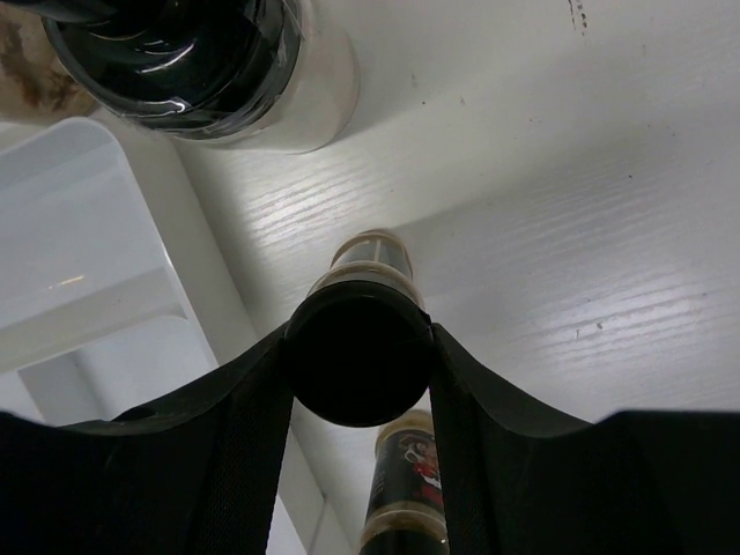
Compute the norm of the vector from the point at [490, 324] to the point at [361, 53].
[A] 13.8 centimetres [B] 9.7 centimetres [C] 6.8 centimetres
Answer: A
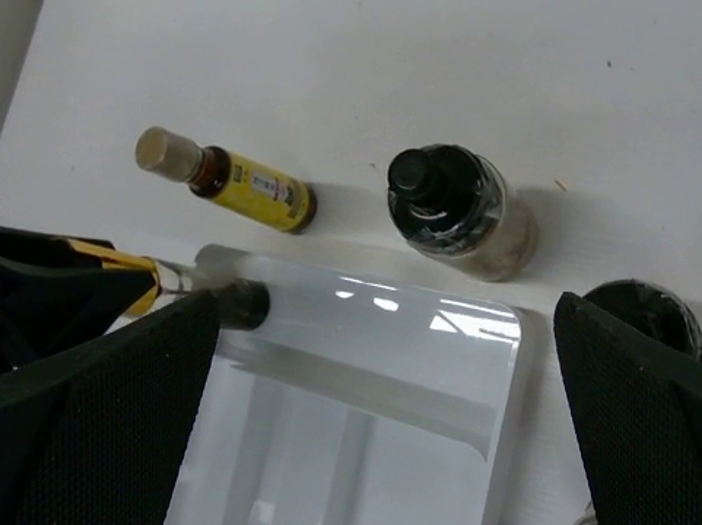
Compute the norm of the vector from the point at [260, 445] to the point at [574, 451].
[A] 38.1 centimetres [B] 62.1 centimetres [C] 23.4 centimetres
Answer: C
